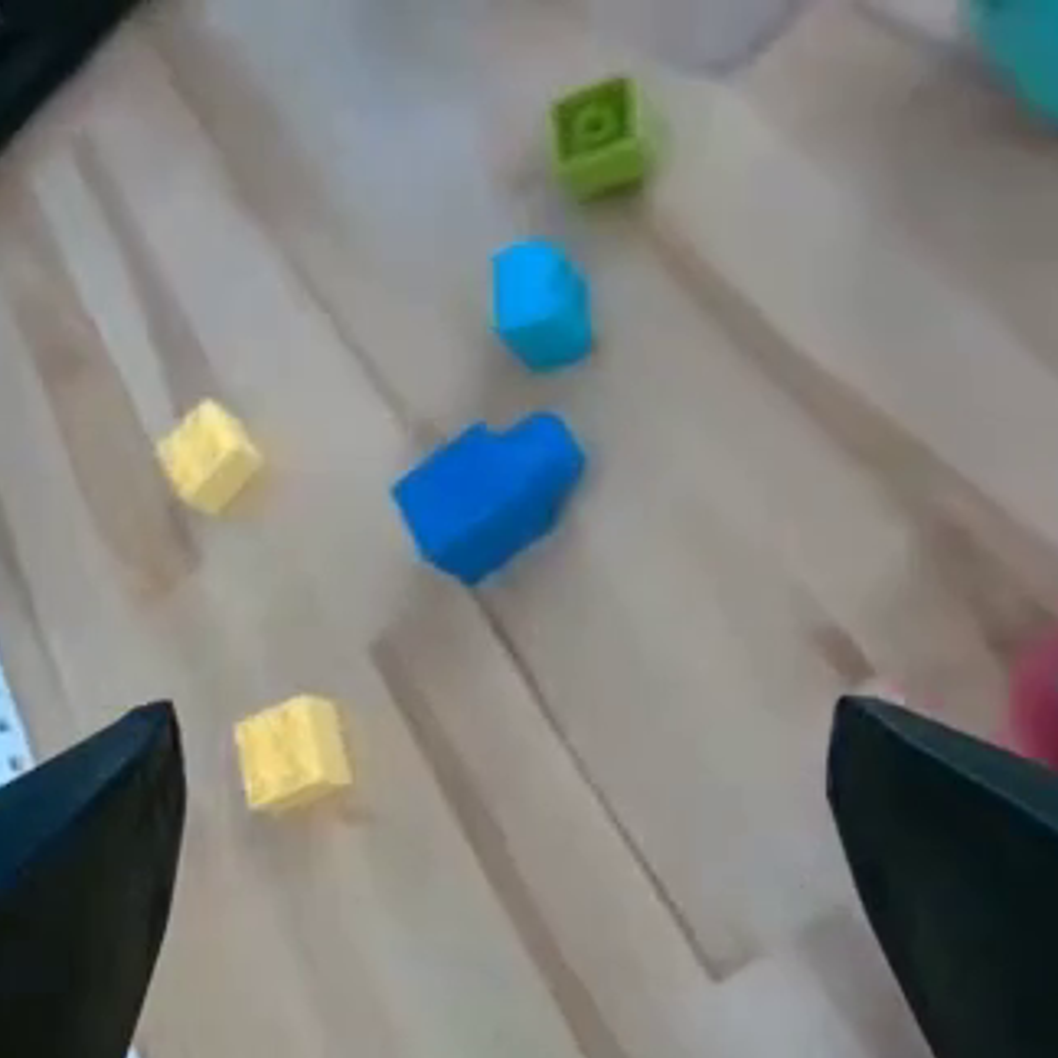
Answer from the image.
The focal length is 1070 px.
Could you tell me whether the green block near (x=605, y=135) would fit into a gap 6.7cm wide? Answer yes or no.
Yes.
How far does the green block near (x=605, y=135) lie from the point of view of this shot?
Its depth is about 36.7cm.
